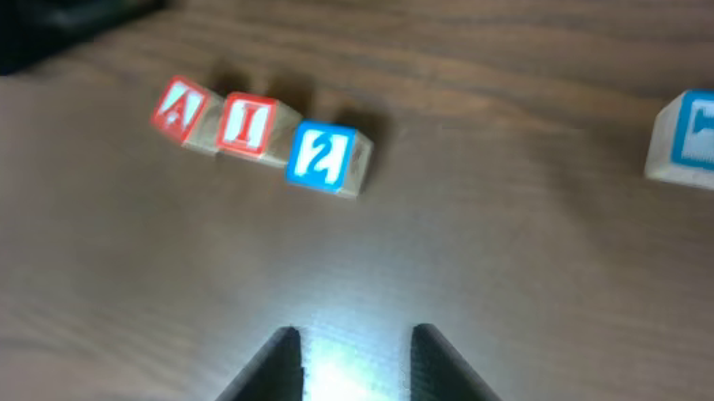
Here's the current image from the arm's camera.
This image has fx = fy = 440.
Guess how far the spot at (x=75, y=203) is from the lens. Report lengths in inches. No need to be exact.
12 in.
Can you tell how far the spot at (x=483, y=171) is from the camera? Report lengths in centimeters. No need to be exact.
22 cm.
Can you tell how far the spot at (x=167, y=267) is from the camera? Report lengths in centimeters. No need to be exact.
27 cm.
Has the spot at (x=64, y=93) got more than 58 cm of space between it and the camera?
No.
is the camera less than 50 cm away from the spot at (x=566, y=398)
Yes.
